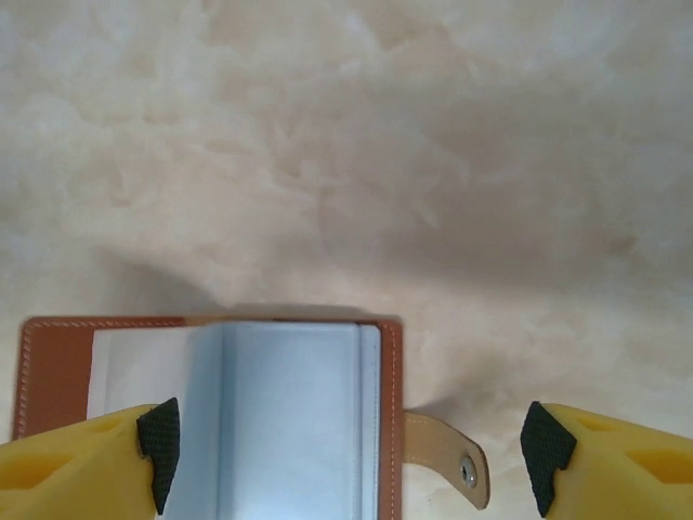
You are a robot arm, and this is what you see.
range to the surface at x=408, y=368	0.191 m
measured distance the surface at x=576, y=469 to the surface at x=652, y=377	0.142 m
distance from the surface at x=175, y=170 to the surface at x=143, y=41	0.072 m
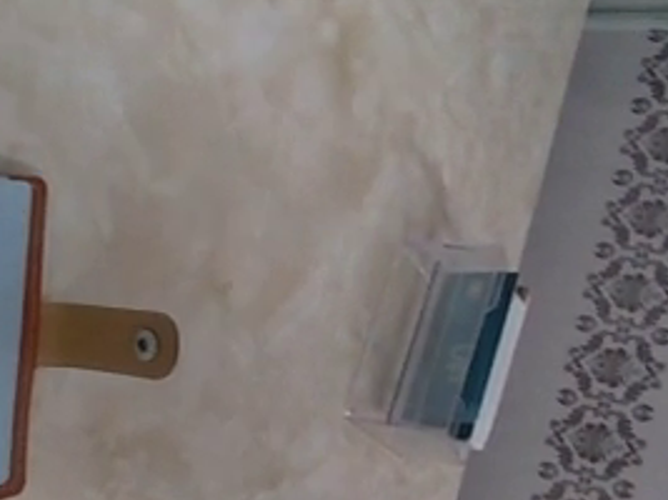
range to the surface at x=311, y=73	0.451 m
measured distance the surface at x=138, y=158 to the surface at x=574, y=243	0.539 m
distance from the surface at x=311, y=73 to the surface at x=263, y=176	0.055 m
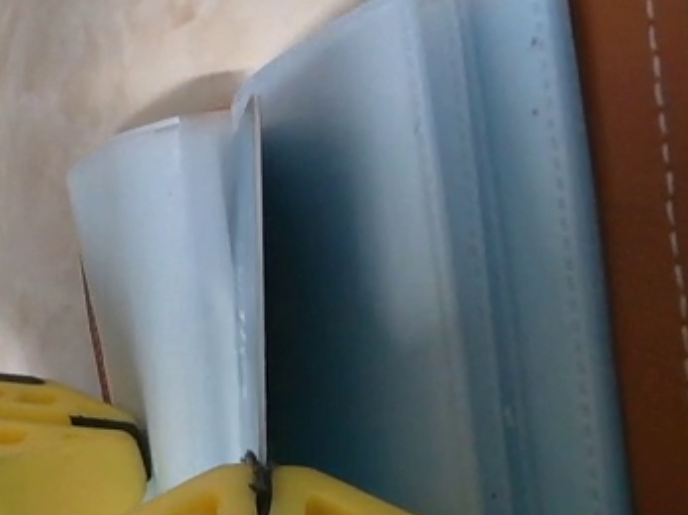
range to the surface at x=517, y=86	0.086 m
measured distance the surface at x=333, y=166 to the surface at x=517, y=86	0.026 m
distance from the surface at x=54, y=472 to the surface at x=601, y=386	0.107 m
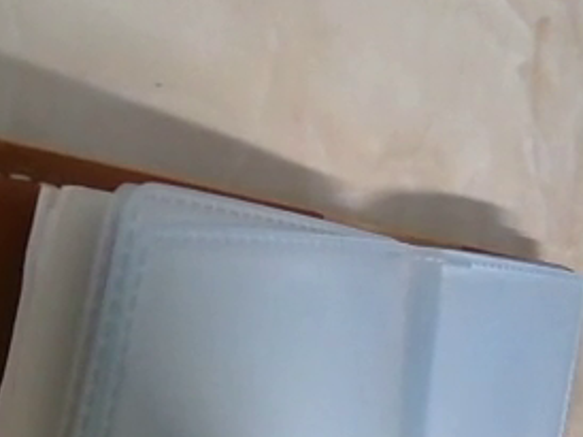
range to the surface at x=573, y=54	0.202 m
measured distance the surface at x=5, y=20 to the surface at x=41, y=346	0.030 m
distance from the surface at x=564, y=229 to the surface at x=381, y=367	0.105 m
